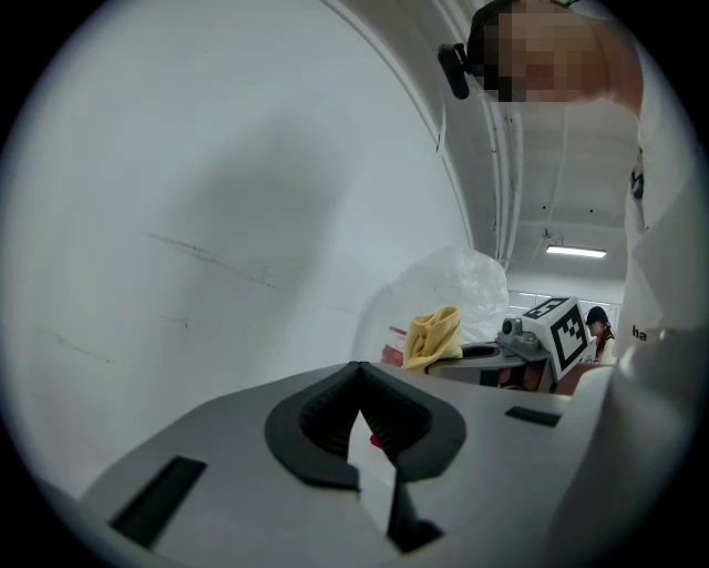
please estimate depth for the cloth near [433, 337]
Use a full sentence.
=> The camera is separated from the cloth near [433, 337] by 15.6 centimetres.
Could you estimate how much farther point [353, 155] is from the camera than point [219, 320]? Use a full sentence.
=> From the camera, point [353, 155] is more distant than point [219, 320] by 13.6 centimetres.
What's the camera depth reading for point [503, 285]? Use a full sentence.
=> The camera is separated from point [503, 285] by 26.8 centimetres.
Find the distance between point [410, 381] and the camera. Use a full sentence.
=> Point [410, 381] is at a depth of 7.9 centimetres.
For my depth test, please say which of point [421, 388] and point [214, 222] is the farther object. Use a full sentence.
=> Looking at point [421, 388] and point [214, 222], the one further back is point [214, 222].
I want to know how far point [461, 141] is from the camera. Use a full sentence.
=> The photo places point [461, 141] at a depth of 135.9 centimetres.
